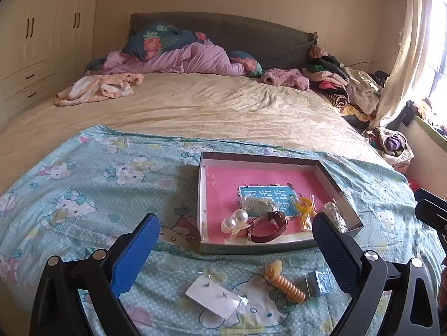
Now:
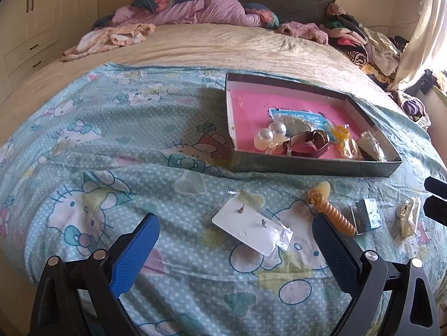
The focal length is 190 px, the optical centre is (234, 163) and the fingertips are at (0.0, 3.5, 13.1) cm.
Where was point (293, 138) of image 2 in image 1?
[256, 220]
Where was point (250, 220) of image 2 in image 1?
[214, 293]
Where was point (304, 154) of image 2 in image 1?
[262, 238]
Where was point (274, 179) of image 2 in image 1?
[235, 260]
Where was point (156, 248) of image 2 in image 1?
[145, 309]
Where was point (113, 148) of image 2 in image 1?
[106, 228]
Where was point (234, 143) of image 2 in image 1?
[201, 234]
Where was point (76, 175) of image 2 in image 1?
[79, 249]
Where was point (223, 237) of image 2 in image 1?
[194, 304]
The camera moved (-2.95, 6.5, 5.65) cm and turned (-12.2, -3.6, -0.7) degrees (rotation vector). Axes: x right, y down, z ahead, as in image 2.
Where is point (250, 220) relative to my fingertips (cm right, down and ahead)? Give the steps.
In image 1: (214, 293)
Lens distortion: too large to triangulate
Depth ~ 18.3 cm
Right of the camera ~ 1.6 cm
Down from the camera ~ 5.7 cm
Offset = (right, down, depth) - fingertips = (1.6, 5.7, 18.3) - (0.0, 3.5, 13.1) = (1.6, 2.2, 5.2) cm
Between the fingers? no
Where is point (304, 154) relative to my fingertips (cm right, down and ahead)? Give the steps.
In image 1: (262, 238)
Lens distortion: too large to triangulate
Depth ~ 22.9 cm
Right of the camera ~ 8.9 cm
Down from the camera ~ -1.1 cm
Offset = (right, down, depth) - fingertips = (8.9, -1.1, 22.9) - (0.0, 3.5, 13.1) = (8.9, -4.6, 9.8) cm
Between the fingers? no
